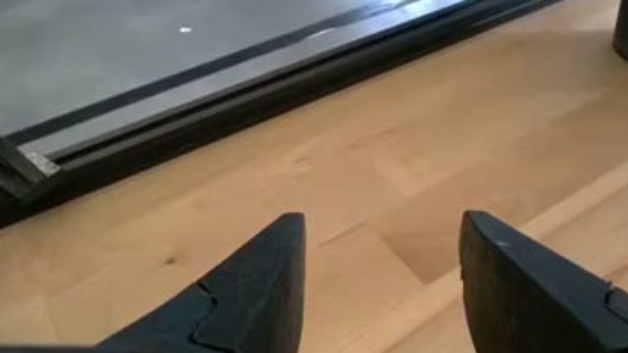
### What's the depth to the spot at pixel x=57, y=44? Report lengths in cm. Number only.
198.7

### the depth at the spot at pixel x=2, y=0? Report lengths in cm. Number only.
223.3

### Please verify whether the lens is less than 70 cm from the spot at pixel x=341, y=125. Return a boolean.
True

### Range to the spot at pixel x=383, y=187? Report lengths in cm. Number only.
31.1

